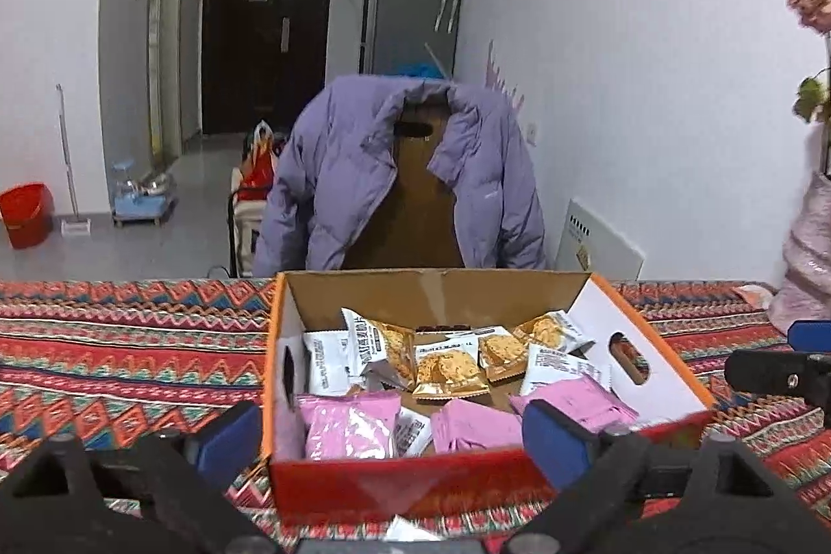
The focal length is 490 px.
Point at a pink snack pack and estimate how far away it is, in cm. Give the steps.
Pixel: (356, 425)
Edge pixels: (307, 428), (395, 424)
Size in the image = sqrt((395 - 307)^2 + (428 - 424)^2) = 88 px
Real size ≈ 6.1 cm
Depth = focal length * real size / size in the image = 490 * 6.1 / 88 = 34.0 cm
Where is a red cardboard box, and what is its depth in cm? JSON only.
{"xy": [432, 484], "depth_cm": 27.4}
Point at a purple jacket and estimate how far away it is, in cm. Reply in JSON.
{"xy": [334, 173], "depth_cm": 109.6}
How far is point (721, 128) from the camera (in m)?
0.82
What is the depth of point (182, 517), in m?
0.07
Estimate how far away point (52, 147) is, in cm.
208.5
